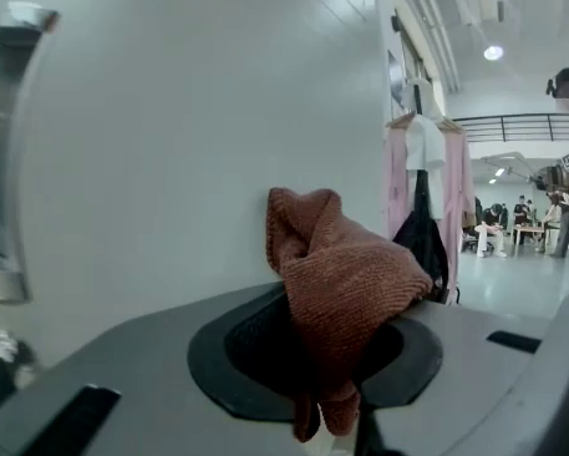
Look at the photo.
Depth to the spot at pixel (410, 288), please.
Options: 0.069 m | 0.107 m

0.069 m

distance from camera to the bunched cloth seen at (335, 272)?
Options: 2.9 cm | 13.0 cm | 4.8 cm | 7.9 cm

7.9 cm

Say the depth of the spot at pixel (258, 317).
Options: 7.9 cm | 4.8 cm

7.9 cm

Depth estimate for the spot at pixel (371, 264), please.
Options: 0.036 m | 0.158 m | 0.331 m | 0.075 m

0.075 m

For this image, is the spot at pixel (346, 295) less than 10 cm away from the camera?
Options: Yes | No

Yes

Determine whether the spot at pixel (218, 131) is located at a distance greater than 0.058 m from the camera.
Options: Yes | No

Yes

